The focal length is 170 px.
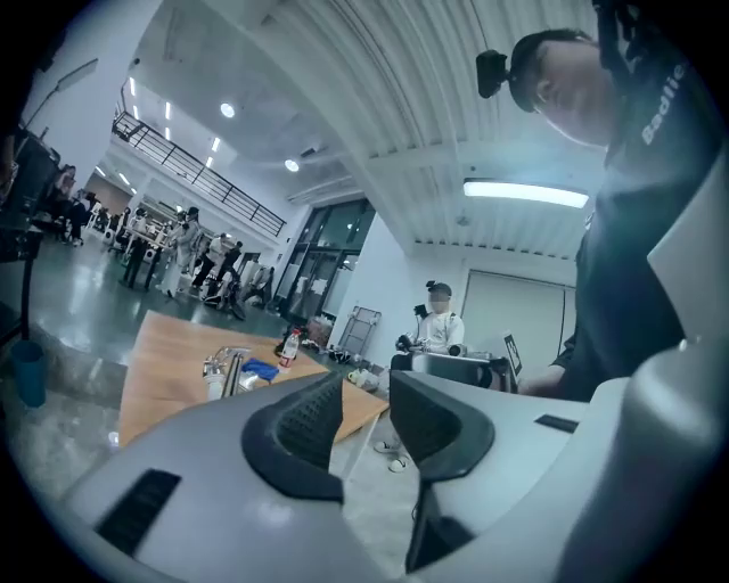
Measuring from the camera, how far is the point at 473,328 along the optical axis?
2533mm

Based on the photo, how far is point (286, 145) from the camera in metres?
3.881

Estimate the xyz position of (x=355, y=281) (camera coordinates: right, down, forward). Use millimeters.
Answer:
(-212, -162, 3785)

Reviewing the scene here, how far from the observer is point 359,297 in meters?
3.599

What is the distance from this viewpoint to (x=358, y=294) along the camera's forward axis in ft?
11.945

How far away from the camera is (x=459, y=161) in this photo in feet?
3.961

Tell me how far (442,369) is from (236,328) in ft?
10.438

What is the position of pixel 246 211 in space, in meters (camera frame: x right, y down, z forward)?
(-4.106, -2.698, 4.956)

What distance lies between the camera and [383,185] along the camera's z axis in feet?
6.586

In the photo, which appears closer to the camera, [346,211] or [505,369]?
[505,369]

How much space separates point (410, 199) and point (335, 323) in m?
2.770

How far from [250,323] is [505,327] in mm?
4572

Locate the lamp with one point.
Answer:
(221, 371)

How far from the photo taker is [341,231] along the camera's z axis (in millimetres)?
5208

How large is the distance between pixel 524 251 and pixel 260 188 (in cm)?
757.9

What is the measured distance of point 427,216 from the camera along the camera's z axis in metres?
2.415

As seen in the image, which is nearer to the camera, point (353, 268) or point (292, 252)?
point (353, 268)
